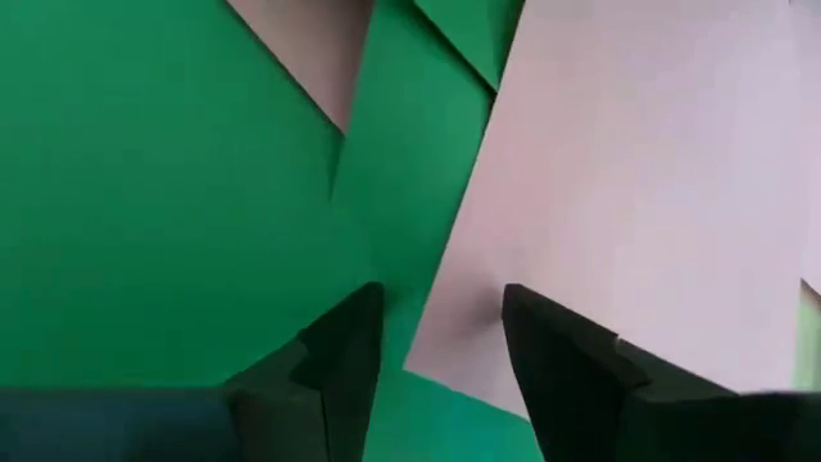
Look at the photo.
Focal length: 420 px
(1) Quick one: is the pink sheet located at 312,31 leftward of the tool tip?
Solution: Yes
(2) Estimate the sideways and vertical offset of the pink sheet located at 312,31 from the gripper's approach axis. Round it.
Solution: 4 cm to the left and 7 cm up
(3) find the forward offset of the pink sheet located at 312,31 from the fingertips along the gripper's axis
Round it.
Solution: 2 cm
